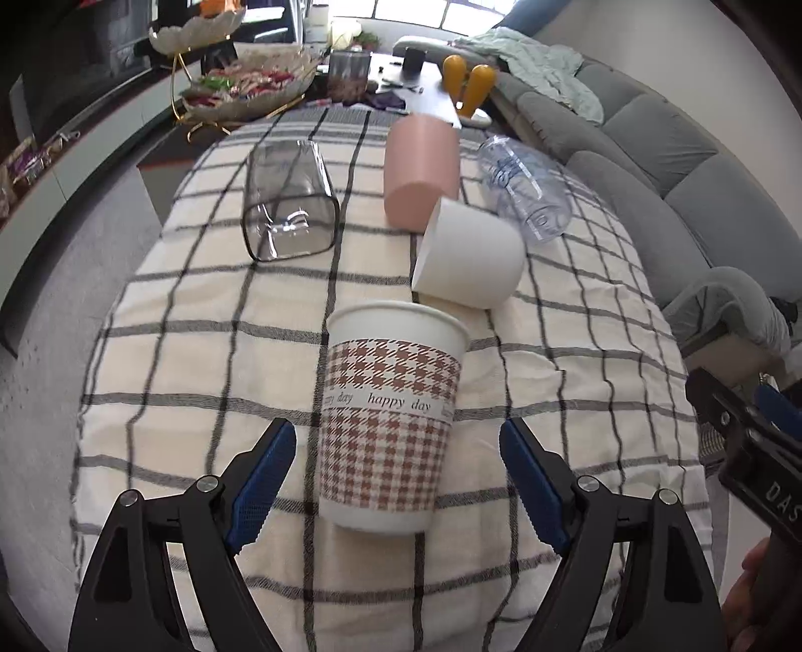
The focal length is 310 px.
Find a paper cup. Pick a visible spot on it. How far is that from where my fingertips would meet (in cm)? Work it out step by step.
Where the fingertips would meet: pixel (396, 421), depth: about 13.1 cm
Paper cup: pixel (394, 367), depth: about 12.2 cm
Ahead = object depth - fingertip depth = 12.2 - 13.1 = -0.9 cm
Right of the fingertips: about -0.1 cm
Down from the fingertips: about -2.4 cm
Distance = sqrt(ahead^2 + right^2 + down^2) = sqrt((-0.9)^2 + (-0.1)^2 + (-2.4)^2) = 2.6 cm
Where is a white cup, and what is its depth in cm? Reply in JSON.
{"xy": [471, 254], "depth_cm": 17.6}
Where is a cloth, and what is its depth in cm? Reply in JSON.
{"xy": [213, 342], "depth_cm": 17.4}
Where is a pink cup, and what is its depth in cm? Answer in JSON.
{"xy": [421, 152], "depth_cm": 21.8}
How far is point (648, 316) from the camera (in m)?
0.27
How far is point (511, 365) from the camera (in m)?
0.20
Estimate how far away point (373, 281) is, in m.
0.22
